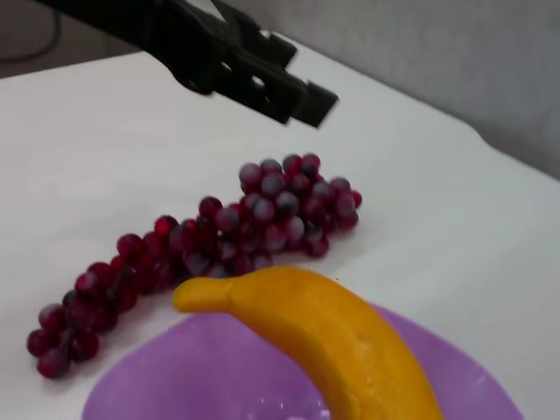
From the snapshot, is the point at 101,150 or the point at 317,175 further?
the point at 101,150

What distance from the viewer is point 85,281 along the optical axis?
352mm

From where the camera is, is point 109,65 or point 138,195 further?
point 109,65

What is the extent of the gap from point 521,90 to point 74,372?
53.0cm

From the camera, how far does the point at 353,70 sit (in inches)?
30.40

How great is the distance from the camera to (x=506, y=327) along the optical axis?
1.310 feet

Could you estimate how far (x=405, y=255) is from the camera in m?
0.457

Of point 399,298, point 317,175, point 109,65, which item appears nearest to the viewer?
point 399,298

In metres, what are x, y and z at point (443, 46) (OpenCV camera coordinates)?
(0.192, -0.201, 0.653)

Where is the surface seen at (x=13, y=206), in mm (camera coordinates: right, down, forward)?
(-237, -4, 467)

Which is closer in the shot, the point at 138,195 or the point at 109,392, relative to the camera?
the point at 109,392

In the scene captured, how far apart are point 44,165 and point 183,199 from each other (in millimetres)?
145

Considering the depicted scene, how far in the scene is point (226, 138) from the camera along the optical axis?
589 mm

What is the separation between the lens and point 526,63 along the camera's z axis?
0.583 m

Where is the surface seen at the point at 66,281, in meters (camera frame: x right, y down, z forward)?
(-0.165, 0.053, 0.402)

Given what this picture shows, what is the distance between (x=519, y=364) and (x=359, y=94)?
432 millimetres

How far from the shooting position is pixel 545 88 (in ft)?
1.895

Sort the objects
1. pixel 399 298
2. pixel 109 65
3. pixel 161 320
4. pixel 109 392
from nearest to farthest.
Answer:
pixel 109 392 < pixel 161 320 < pixel 399 298 < pixel 109 65

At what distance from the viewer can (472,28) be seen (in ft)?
2.020

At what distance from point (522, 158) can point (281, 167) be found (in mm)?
332

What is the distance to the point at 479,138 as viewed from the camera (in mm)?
635

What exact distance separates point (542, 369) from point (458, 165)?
0.265m

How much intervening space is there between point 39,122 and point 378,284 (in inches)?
16.11
